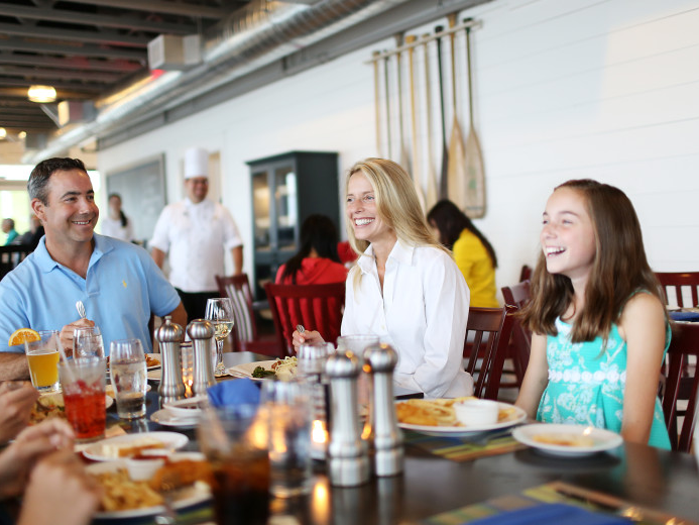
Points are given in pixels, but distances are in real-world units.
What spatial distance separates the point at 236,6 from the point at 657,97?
4.42 meters

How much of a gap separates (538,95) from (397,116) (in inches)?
59.9

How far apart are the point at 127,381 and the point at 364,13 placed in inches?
167

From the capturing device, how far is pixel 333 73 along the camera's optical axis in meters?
6.92

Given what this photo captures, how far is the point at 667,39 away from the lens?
13.1 ft

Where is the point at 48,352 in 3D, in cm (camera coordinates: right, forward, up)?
(-76, 182, -23)

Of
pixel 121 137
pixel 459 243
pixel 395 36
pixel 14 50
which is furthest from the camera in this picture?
pixel 121 137

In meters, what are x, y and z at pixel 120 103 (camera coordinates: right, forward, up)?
(-2.80, 8.82, 1.94)

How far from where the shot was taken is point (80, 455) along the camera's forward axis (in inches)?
49.8

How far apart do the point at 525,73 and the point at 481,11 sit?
629 millimetres

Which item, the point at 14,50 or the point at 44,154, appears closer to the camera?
the point at 14,50

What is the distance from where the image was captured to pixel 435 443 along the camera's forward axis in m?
1.26

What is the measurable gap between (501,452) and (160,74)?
7314 mm

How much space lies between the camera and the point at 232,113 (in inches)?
349

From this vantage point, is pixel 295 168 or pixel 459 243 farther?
pixel 295 168

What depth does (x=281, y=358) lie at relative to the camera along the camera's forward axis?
7.17ft

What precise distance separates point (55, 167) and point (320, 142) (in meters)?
4.76

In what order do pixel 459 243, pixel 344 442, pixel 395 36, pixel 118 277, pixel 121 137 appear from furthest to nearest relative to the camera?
pixel 121 137
pixel 395 36
pixel 459 243
pixel 118 277
pixel 344 442

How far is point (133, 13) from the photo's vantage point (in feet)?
24.9

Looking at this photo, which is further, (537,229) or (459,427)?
(537,229)

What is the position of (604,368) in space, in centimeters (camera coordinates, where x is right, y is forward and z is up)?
(60, 171, -25)

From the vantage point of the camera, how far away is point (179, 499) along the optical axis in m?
0.98

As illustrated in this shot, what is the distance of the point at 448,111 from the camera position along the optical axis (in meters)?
5.52
